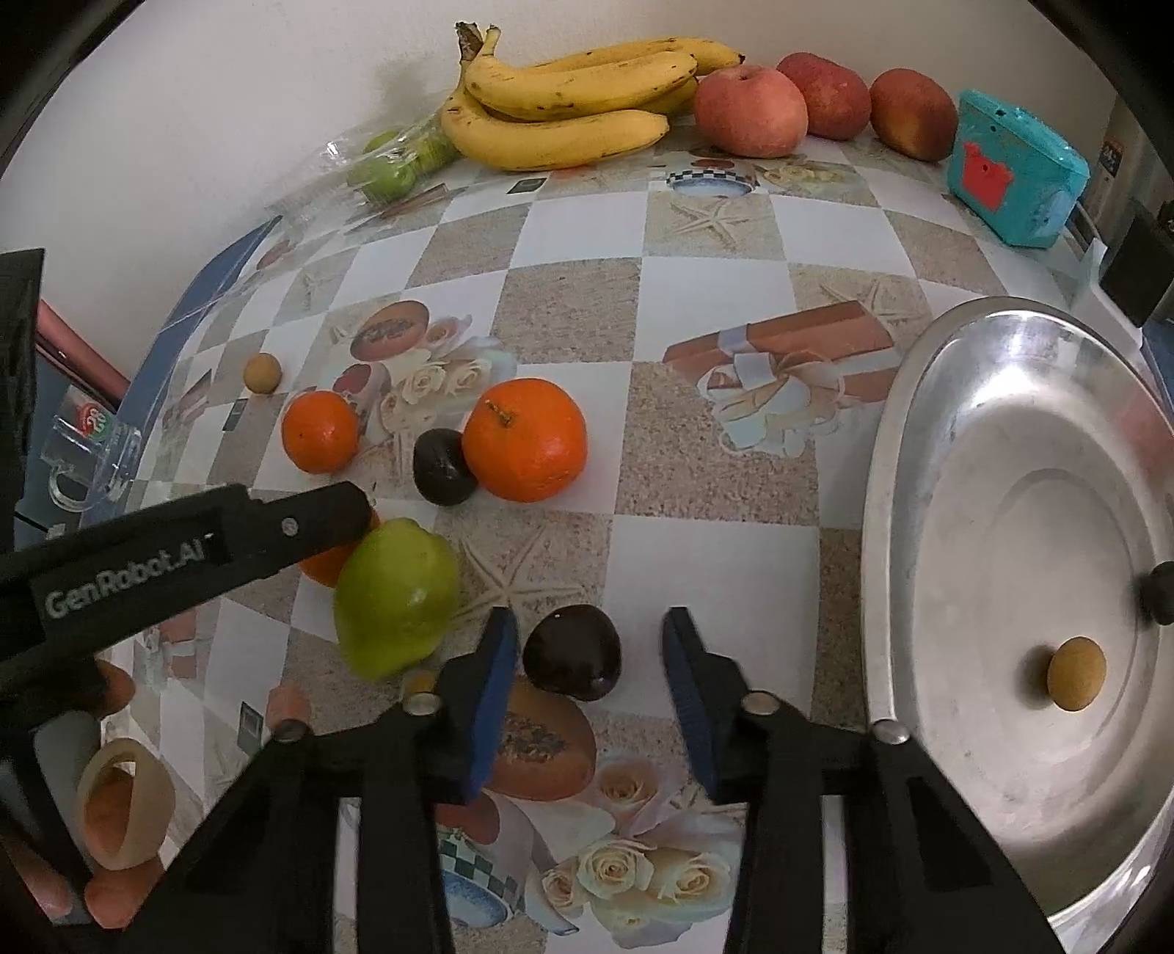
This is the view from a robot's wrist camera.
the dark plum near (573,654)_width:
2.6 centimetres
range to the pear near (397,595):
11.9 centimetres
